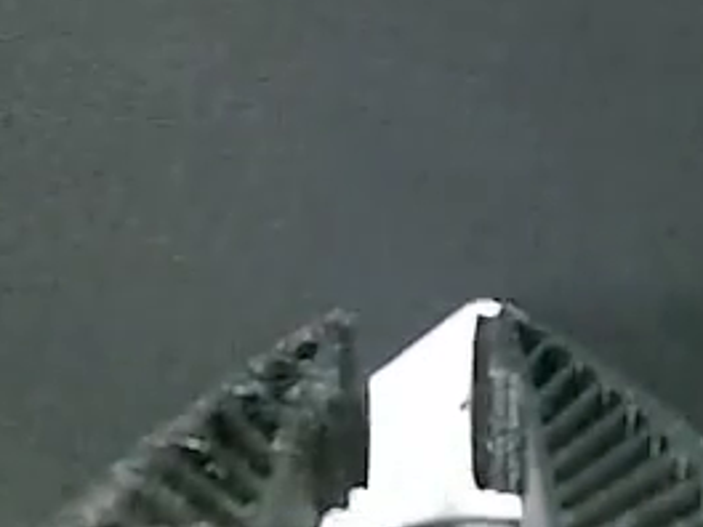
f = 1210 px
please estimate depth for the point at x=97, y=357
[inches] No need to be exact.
7 inches, roughly.

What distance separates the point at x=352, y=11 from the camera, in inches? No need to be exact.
Its depth is about 7 inches.

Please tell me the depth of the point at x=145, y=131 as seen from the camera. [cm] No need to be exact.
Depth: 17 centimeters.

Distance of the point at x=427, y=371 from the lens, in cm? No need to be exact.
Around 16 centimeters.

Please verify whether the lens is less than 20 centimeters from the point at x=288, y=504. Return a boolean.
True

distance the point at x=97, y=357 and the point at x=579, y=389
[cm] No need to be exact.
It's about 7 centimeters.

